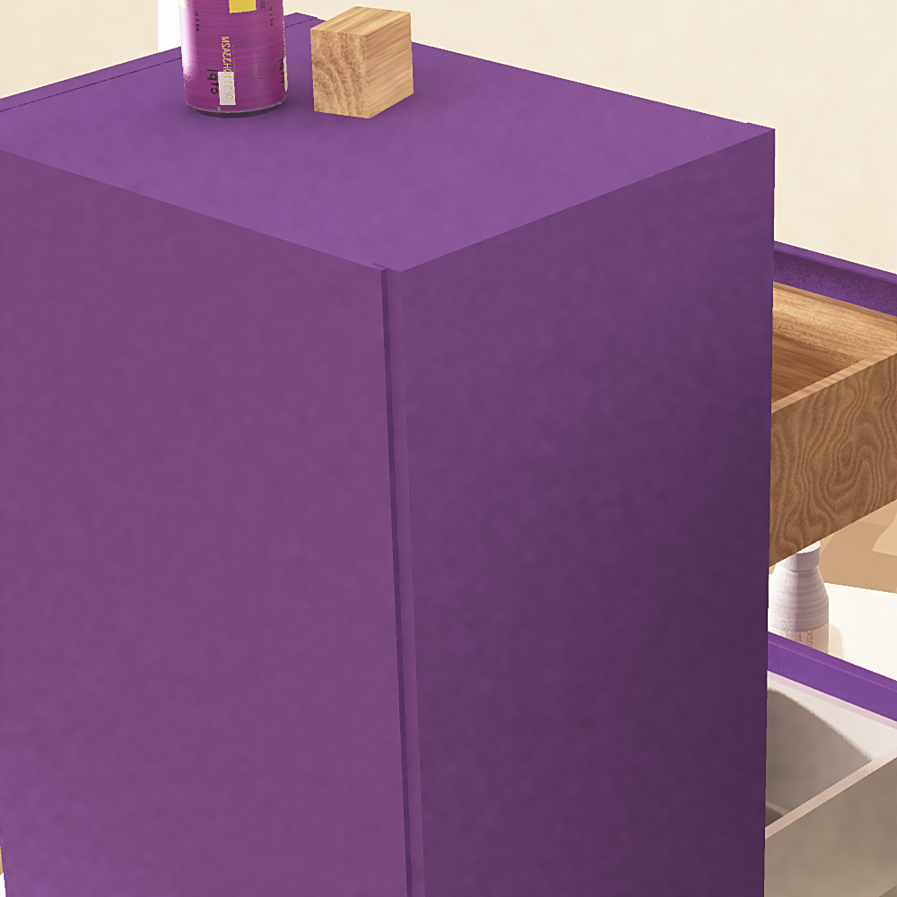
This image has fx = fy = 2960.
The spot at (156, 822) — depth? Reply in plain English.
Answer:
Roughly 1.57 m from the viewpoint.
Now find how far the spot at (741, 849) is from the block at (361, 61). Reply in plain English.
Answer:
approx 0.48 m
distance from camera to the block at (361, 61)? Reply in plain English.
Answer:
That's 1.49 m.
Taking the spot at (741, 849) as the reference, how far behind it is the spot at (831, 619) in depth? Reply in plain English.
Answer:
Roughly 0.55 m.
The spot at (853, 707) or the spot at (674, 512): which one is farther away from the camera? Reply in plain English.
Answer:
The spot at (853, 707), it's more distant.
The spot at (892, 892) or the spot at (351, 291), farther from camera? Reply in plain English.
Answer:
The spot at (892, 892) is the farther one.
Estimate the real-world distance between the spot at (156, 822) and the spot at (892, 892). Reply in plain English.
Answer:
That's roughly 0.51 m.
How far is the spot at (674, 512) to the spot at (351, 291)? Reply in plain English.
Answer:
Roughly 0.25 m in a straight line.
